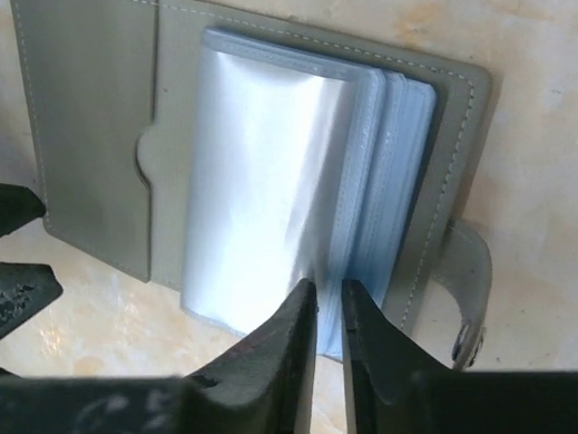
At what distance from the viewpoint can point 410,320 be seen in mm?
146

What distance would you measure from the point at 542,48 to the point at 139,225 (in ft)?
0.492

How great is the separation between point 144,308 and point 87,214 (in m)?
0.044

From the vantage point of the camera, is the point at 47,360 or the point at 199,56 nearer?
the point at 199,56

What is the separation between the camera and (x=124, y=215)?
194mm

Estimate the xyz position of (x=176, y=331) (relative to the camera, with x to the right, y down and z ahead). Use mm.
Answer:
(-45, 47, 203)

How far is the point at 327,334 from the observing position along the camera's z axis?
15.4 centimetres

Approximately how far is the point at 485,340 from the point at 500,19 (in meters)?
0.092

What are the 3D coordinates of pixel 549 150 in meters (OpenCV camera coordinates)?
(0.067, -0.017, 0.117)

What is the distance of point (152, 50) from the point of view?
0.536ft

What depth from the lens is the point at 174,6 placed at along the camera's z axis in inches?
6.10

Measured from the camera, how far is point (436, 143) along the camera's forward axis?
0.126 metres

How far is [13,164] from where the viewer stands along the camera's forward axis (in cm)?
21.5

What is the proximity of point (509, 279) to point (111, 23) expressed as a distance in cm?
15.2

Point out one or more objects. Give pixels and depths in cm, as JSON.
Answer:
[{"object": "grey closing strap", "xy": [468, 278], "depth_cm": 13.4}]

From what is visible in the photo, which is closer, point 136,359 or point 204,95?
point 204,95

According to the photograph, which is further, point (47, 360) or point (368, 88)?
point (47, 360)

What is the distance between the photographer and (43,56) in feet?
0.616
